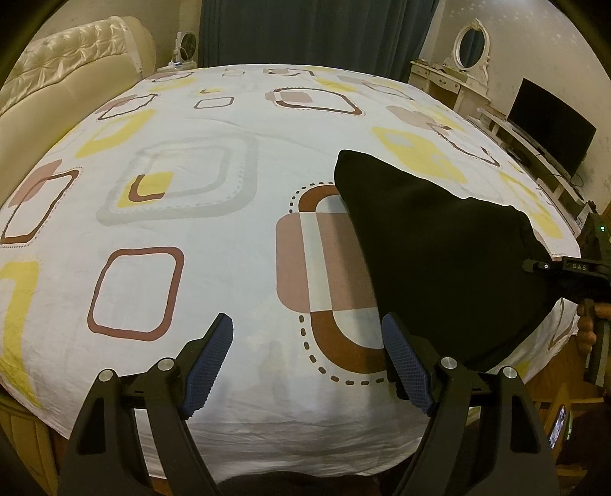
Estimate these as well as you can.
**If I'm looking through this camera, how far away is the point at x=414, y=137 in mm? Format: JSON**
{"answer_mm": 484}

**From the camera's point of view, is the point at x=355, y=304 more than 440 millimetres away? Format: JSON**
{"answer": false}

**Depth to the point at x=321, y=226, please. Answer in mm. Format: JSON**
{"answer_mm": 250}

